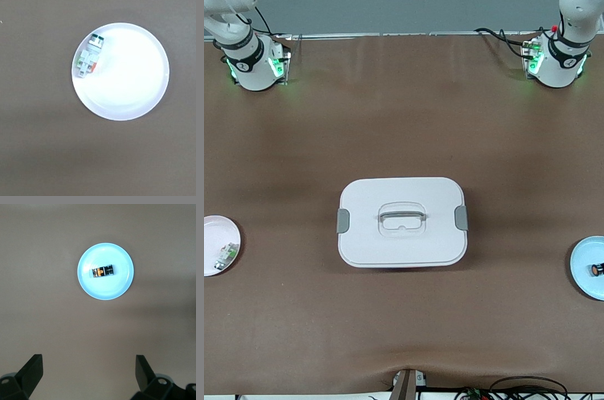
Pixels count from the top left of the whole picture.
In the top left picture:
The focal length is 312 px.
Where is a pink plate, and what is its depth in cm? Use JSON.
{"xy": [134, 86], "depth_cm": 60.7}
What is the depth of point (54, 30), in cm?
60.6
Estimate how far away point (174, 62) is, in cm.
60.5
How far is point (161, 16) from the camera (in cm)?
59.6
